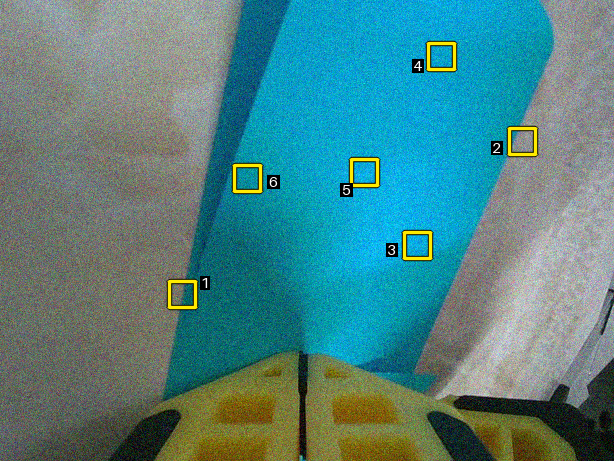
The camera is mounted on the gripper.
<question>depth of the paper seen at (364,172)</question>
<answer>8.9 centimetres</answer>
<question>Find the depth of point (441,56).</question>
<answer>9.4 centimetres</answer>
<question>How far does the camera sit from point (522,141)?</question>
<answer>15.3 centimetres</answer>
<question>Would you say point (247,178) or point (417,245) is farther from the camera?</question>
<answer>point (417,245)</answer>
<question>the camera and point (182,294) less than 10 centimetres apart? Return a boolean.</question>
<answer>true</answer>
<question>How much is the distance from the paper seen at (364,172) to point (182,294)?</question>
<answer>4.9 centimetres</answer>
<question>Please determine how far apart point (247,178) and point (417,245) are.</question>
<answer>6.7 centimetres</answer>
